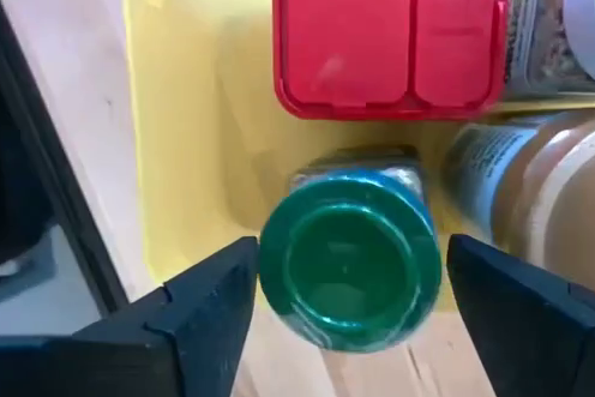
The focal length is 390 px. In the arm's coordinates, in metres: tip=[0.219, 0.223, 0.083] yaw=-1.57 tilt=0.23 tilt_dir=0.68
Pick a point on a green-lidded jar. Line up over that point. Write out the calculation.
Green-lidded jar: at (349, 264)
Spot straight below the gripper: (362, 254)
Offset right in the picture ≈ -0.002 m
Offset up in the picture ≈ 0.002 m
Picture right, in the arm's axes = (cos(yaw), sin(yaw)) = (cos(-1.57), sin(-1.57)) = (0.001, -1.000)
Picture up, in the arm's axes = (-sin(yaw), cos(yaw)) = (1.000, 0.001)
Move = offset right × picture right + offset up × picture up = -0.002 × (0.001, -1.000) + 0.002 × (1.000, 0.001) = (0.002, 0.002) m
Target = tip + move = (0.219, 0.223) + (0.002, 0.002) = (0.221, 0.225) m
Distance to move = √(0.002² + 0.002²) = 0.003 m
Lined up already (within 0.02 m)? 0.003 < 0.02, so yes
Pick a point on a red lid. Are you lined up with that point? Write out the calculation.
Red lid: at (390, 42)
Spot straight below the gripper: (362, 254)
Offset right in the picture ≈ 0.007 m
Offset up in the picture ≈ 0.058 m
Picture right, in the arm's axes = (cos(yaw), sin(yaw)) = (cos(-1.57), sin(-1.57)) = (0.001, -1.000)
Picture up, in the arm's axes = (-sin(yaw), cos(yaw)) = (1.000, 0.001)
Move = offset right × picture right + offset up × picture up = 0.007 × (0.001, -1.000) + 0.058 × (1.000, 0.001) = (0.058, -0.007) m
Target = tip + move = (0.219, 0.223) + (0.058, -0.007) = (0.277, 0.216) m
Distance to move = √(0.058² + (-0.007)²) = 0.058 m
Lined up (within 0.02 m)? 0.058 ≥ 0.02, so no
